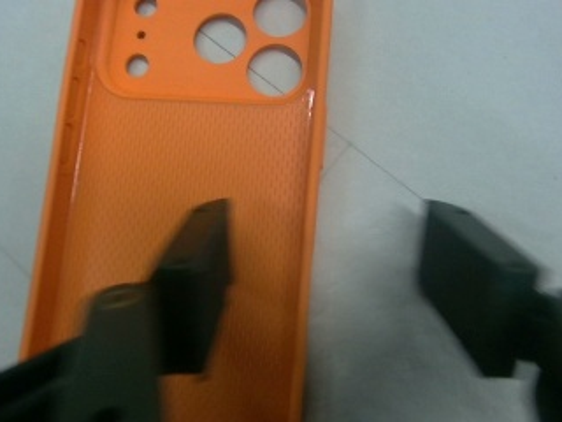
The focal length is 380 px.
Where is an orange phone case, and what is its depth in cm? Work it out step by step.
Pixel: (174, 139)
Edge pixels: (48, 193), (314, 215)
Apparent size = √((314 − 48)² + (215 − 193)²) = 267 px
True size ≈ 7.7 cm
Depth = focal length × true size ÷ apparent size = 380 × 7.7 ÷ 267 = 11.0 cm
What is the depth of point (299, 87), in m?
0.117
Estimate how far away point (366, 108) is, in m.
0.116
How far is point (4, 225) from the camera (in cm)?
11.8
